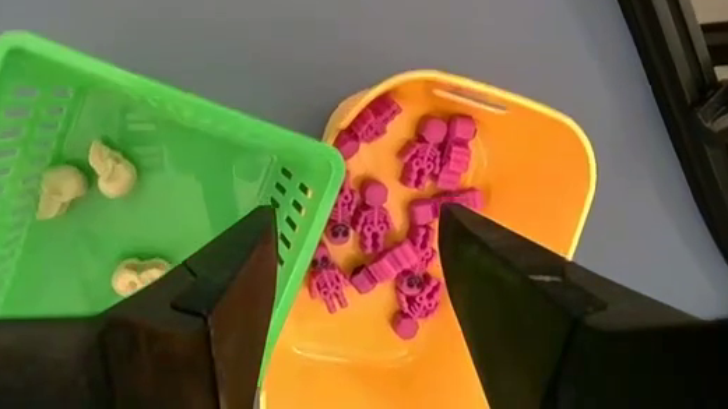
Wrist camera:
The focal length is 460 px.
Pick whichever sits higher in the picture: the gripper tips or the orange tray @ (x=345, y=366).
the gripper tips
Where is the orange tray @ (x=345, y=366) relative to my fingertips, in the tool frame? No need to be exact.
0.01 metres to the right, 0.12 metres down and 0.08 metres forward
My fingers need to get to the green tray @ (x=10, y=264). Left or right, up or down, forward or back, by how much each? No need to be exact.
0.13 metres to the left, 0.05 metres down and 0.06 metres forward
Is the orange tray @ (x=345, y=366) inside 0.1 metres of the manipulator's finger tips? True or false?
false
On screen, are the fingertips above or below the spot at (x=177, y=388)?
above
